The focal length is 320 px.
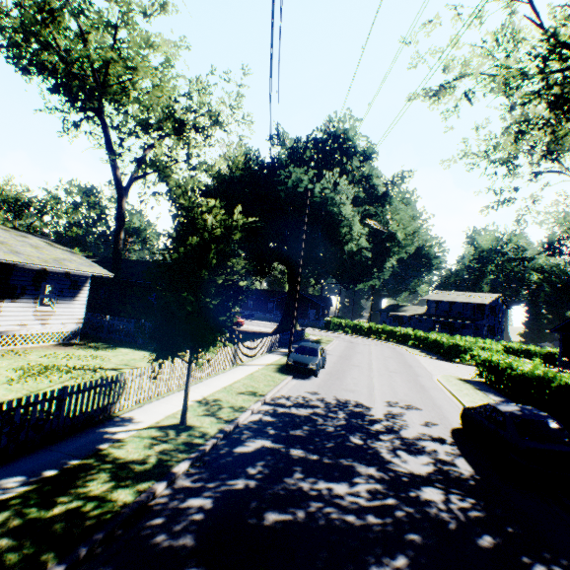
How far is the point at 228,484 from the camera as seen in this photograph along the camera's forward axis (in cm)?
710

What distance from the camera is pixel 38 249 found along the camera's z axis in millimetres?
18262

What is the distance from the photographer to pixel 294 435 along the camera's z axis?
400 inches

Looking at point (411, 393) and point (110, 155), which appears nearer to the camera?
point (411, 393)

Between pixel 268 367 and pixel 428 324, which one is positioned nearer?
pixel 268 367

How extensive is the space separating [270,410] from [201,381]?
13.4 feet

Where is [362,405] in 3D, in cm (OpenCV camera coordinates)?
(342, 532, 1422)

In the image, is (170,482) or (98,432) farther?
(98,432)

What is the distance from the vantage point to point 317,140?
3773 cm

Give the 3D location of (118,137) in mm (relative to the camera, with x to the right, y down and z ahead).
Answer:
(-16725, -14883, 31001)

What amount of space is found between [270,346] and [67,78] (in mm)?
26234

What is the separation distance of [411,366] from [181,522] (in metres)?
25.0

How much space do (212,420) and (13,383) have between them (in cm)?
780

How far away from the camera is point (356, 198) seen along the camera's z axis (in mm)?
40055

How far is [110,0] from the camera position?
1977 centimetres

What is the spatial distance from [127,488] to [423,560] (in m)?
5.60

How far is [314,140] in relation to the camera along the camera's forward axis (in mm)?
37134

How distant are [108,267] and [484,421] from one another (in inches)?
1213

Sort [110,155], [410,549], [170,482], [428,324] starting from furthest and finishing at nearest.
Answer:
[428,324], [110,155], [170,482], [410,549]

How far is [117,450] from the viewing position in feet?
25.2

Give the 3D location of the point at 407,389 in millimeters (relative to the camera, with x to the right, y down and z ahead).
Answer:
(7113, 5997, 18641)

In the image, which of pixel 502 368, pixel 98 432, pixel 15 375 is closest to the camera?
pixel 98 432

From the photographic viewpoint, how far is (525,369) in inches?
717
